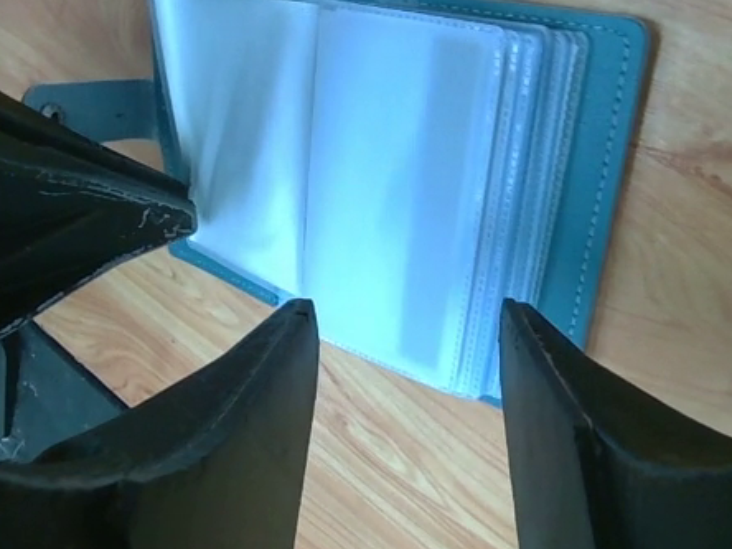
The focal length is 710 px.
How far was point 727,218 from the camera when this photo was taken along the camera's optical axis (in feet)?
0.486

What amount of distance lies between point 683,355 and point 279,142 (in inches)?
4.82

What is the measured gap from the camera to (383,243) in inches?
7.48

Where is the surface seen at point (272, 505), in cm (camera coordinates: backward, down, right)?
(-10.6, 3.4, -1.3)

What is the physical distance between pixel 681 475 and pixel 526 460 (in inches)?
2.36

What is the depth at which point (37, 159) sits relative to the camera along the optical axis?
19.2 centimetres

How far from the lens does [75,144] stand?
0.702ft

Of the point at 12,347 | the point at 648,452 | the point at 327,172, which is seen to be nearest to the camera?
the point at 648,452

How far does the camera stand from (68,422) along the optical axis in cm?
35.6

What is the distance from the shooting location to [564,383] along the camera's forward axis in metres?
0.096

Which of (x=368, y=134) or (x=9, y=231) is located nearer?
(x=368, y=134)

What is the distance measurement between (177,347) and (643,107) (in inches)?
8.02

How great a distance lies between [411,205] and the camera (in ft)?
0.594

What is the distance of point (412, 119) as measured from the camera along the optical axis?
17.3cm

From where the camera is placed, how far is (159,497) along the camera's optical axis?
0.199 feet

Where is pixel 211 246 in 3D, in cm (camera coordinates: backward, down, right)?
(-24.6, -1.0, -5.2)

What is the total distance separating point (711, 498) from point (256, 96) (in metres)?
0.183

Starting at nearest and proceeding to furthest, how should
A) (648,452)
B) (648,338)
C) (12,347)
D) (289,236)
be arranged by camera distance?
(648,452), (648,338), (289,236), (12,347)

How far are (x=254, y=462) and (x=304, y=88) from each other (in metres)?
0.123

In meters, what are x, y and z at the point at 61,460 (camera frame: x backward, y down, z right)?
(-0.069, 0.017, -0.028)

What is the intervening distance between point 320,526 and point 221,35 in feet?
0.571

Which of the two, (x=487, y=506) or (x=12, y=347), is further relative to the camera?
(x=12, y=347)

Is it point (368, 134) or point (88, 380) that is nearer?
point (368, 134)
